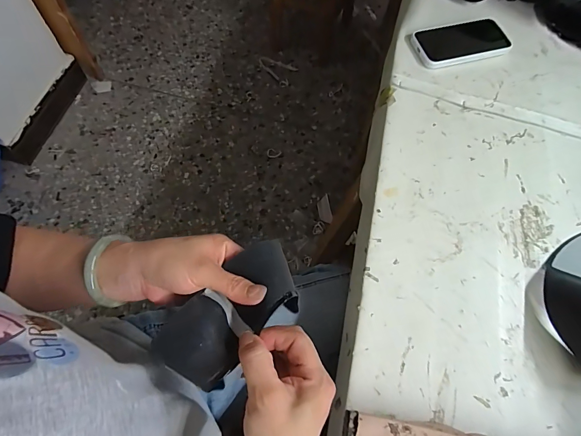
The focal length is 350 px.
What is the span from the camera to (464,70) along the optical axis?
1.925ft

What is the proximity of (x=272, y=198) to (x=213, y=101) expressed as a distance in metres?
0.513

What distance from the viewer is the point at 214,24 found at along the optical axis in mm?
1616

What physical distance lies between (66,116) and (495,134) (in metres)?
1.464

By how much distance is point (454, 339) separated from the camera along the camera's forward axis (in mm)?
411

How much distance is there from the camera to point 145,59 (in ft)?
4.892

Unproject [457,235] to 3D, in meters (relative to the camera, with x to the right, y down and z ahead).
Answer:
(0.225, 0.023, 0.467)

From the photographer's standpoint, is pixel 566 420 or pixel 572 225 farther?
pixel 572 225

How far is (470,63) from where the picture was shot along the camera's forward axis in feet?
1.947

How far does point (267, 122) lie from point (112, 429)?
4.244 feet

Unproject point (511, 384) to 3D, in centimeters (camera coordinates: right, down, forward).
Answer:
(25.1, 18.9, 39.3)

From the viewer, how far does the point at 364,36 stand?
1.615m

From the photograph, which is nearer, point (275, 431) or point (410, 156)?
point (275, 431)

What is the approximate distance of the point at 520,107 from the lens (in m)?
0.565

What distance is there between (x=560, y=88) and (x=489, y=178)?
0.246 metres

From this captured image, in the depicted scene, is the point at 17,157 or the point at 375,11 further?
the point at 375,11

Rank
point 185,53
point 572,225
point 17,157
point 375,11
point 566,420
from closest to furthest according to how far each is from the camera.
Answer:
point 566,420 < point 572,225 < point 17,157 < point 185,53 < point 375,11

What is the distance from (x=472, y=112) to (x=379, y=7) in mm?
1501

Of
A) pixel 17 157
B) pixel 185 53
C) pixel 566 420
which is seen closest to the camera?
pixel 566 420

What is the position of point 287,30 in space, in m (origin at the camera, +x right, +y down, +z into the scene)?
(-0.014, -0.817, 1.513)

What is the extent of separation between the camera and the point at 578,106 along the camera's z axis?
0.568 meters

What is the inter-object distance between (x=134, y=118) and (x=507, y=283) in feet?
4.498

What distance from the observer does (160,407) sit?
29.0cm
